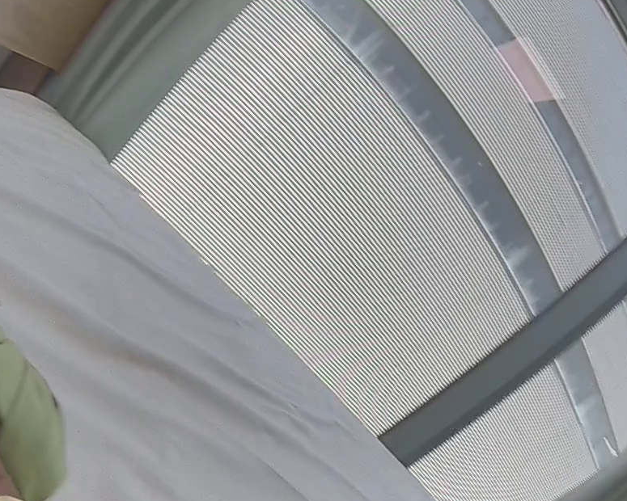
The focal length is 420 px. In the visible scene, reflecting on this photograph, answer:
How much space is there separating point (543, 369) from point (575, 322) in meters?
0.199

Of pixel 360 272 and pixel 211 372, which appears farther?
pixel 360 272

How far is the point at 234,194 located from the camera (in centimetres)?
122.6

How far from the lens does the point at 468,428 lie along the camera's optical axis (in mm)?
1414

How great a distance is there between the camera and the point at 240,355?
2.437 feet

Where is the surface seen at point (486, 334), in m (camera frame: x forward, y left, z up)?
(1.489, -0.631, -0.272)

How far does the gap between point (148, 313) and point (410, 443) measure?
120.0 cm

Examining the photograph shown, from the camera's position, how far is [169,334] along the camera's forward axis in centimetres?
54.1

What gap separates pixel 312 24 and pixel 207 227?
64.7cm

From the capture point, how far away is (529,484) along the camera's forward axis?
1501 mm

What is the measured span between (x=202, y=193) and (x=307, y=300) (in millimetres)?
455

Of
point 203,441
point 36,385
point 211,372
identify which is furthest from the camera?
point 211,372

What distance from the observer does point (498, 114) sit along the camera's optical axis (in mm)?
1321

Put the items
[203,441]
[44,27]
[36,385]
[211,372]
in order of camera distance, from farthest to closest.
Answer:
1. [44,27]
2. [211,372]
3. [203,441]
4. [36,385]

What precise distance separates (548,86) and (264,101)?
2.959ft

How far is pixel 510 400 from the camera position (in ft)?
4.650

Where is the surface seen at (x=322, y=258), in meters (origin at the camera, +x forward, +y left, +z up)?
(1.318, -0.028, -0.024)

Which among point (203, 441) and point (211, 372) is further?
point (211, 372)

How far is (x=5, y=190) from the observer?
45.4cm

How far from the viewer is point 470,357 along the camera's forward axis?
150.2 centimetres

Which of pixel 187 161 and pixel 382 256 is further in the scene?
pixel 382 256

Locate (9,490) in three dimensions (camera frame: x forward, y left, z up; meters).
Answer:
(0.154, 0.158, -0.118)

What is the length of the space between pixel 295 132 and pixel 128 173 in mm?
482
